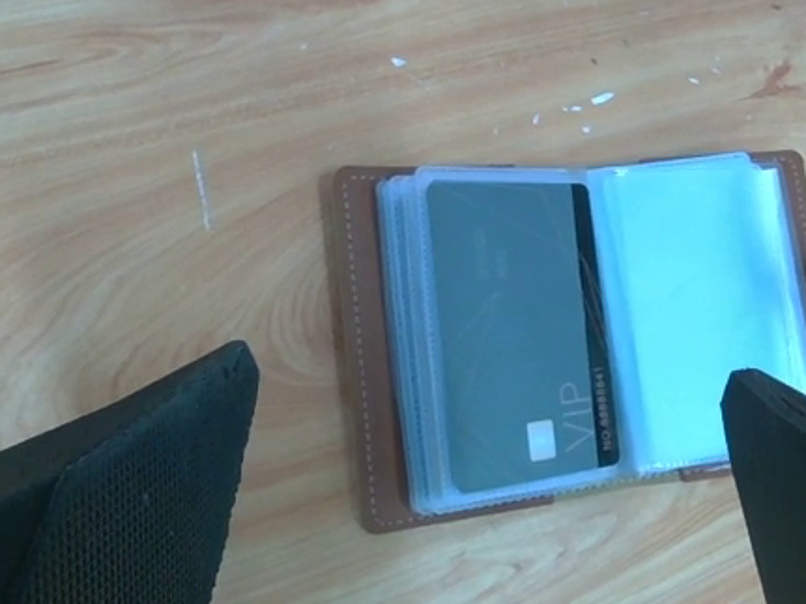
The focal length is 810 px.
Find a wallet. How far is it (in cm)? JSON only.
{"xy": [558, 294], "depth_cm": 23.9}
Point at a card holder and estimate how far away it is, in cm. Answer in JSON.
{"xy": [359, 270], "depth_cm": 23.0}
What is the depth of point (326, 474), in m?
0.224
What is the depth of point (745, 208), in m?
0.262
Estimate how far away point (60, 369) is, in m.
0.205
